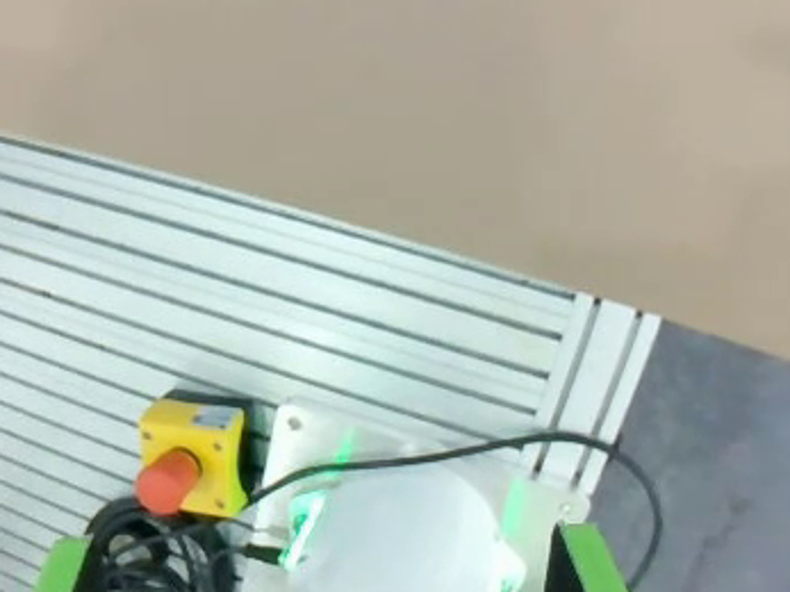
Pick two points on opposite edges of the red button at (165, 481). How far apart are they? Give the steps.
True span ≈ 5.0 cm
Edges: (149, 508), (185, 450)
Apparent span = √((185 - 149)² + (508 - 450)²) = 68 px
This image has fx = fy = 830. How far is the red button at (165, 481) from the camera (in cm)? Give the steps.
Distance from the camera = focal length × true span / apparent span = 830 × 5.0 / 68 = 61.0 cm
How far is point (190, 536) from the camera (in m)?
0.68
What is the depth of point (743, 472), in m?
1.29
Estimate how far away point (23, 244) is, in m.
0.65
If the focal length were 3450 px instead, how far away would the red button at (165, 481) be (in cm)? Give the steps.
Distance from the camera = focal length × true span / apparent span = 3450 × 5.0 / 68 = 253.7 cm
